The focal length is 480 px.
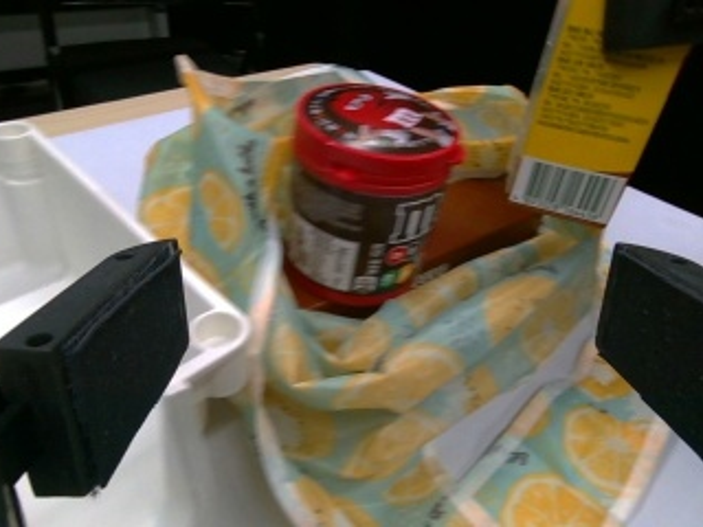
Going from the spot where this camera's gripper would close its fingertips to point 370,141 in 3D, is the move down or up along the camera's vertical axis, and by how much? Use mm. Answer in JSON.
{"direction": "up", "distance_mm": 49}

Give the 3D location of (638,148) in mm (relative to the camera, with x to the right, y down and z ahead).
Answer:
(105, -42, 171)

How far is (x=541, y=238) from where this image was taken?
258mm

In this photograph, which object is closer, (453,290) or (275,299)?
(275,299)

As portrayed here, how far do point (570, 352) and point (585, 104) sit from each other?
0.148 meters

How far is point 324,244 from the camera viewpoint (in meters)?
0.191

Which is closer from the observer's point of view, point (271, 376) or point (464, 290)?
point (271, 376)

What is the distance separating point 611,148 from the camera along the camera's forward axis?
174mm

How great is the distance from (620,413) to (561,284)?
3.02 inches

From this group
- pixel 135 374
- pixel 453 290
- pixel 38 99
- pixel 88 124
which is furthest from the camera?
pixel 38 99

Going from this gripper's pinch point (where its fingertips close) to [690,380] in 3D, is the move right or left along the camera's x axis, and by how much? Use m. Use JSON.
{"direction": "right", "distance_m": 0.043}

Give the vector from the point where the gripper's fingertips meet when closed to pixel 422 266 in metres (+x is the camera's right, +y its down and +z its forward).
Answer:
(0.023, -0.005, 0.124)

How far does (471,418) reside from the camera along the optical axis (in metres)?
0.235

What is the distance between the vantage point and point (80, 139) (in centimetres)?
39.9

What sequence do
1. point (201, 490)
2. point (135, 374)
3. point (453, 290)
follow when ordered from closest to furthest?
point (135, 374)
point (201, 490)
point (453, 290)

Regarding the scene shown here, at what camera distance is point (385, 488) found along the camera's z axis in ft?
0.656

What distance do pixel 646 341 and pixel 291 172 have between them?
14.0cm

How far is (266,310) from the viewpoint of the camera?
0.544ft

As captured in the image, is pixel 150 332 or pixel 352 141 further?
pixel 352 141

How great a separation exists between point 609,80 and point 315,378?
0.149 metres

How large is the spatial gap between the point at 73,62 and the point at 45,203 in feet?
3.253

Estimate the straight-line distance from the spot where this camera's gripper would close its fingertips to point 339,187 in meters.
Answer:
0.070

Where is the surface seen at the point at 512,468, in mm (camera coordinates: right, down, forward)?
(73, 92, 212)

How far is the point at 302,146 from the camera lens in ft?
0.576

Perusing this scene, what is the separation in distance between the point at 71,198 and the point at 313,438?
0.522 feet

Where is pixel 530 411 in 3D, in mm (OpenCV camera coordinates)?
(90, 74, 236)

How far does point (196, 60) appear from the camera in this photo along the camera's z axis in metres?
1.155
